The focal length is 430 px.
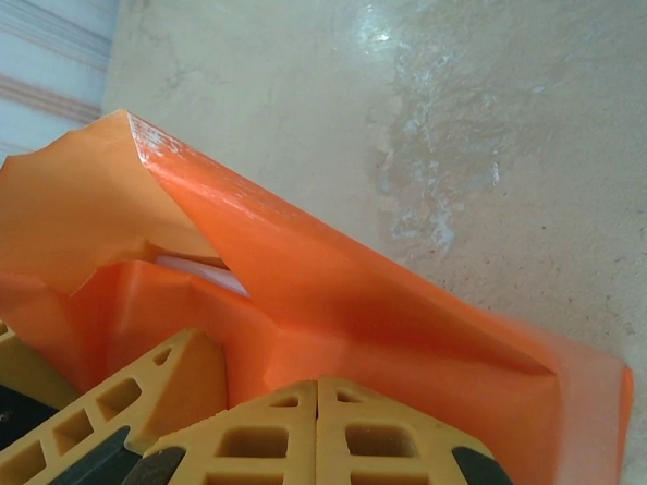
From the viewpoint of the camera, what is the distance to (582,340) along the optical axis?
0.197 meters

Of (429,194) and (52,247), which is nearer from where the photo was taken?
(52,247)

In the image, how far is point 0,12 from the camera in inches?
21.37

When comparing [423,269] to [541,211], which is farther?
[423,269]

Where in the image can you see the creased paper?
[386,312]

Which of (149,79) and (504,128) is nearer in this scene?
(504,128)

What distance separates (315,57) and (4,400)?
0.293 m

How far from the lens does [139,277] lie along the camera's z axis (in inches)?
6.26

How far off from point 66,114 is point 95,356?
57.3cm

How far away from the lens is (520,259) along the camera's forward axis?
0.219 meters

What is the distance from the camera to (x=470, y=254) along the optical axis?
23.6 cm

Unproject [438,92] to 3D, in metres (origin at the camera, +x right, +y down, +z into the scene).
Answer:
(0.070, -0.091, 0.261)

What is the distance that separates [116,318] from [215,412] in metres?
0.069

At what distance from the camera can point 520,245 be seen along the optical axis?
220mm

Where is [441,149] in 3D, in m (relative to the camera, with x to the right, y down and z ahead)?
(0.070, -0.055, 0.255)

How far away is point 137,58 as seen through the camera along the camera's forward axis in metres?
0.546

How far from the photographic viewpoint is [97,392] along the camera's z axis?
10.8cm

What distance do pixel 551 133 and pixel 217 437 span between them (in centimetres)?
21.7
